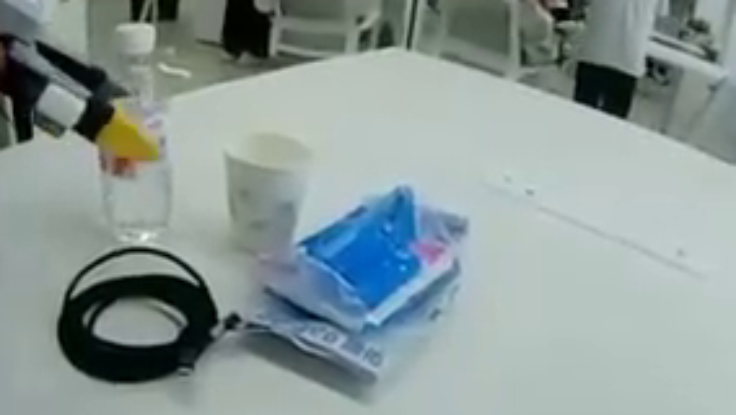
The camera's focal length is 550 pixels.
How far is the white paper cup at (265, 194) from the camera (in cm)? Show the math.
True span: about 6.2 cm
Endpoints: (226, 194), (304, 194)
Span in pixels = 304 - 226 = 78 px
Distance = focal length * true span / span in pixels = 550 * 6.2 / 78 = 43.7 cm
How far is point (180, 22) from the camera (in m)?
4.711
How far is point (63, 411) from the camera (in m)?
0.282
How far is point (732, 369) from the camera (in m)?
0.374
